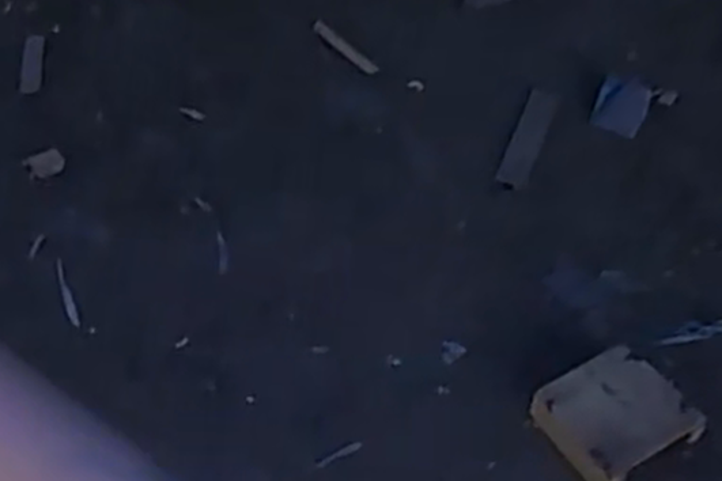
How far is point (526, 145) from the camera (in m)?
1.678
